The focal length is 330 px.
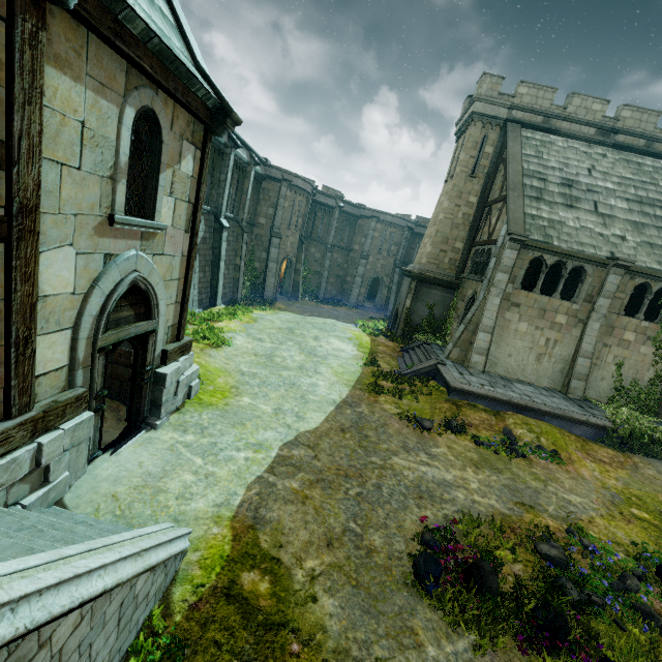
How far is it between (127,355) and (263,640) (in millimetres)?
6249

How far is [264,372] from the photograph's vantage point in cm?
1305

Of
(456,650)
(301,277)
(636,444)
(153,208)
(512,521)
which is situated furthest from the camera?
(301,277)

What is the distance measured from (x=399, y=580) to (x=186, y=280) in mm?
7898

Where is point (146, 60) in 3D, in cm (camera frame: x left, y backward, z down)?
(287, -515, -421)

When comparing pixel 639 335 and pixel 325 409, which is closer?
pixel 325 409

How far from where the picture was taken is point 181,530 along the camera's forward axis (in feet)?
18.1

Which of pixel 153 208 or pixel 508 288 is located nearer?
pixel 153 208

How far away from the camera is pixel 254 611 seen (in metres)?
4.80

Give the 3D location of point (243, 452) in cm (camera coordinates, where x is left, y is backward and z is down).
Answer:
(215, -813, 299)

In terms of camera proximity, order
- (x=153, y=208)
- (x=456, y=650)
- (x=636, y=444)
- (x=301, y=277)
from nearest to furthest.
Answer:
(x=456, y=650)
(x=153, y=208)
(x=636, y=444)
(x=301, y=277)

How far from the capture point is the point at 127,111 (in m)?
5.28

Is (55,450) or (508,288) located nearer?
(55,450)

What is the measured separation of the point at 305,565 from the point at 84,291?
5.89 meters

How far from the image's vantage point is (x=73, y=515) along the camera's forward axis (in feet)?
17.4

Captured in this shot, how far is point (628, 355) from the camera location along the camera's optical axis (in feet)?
53.6

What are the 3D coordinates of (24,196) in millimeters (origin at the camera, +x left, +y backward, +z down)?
(3706, -4000, -1631)

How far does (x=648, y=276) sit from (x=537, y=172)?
296 inches

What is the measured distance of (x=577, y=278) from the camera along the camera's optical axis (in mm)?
21047

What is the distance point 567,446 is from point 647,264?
1011cm

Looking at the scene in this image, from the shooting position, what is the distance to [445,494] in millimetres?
8422

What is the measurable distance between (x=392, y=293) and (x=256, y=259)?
16.7 meters

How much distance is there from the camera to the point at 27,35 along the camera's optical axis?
3.61 meters
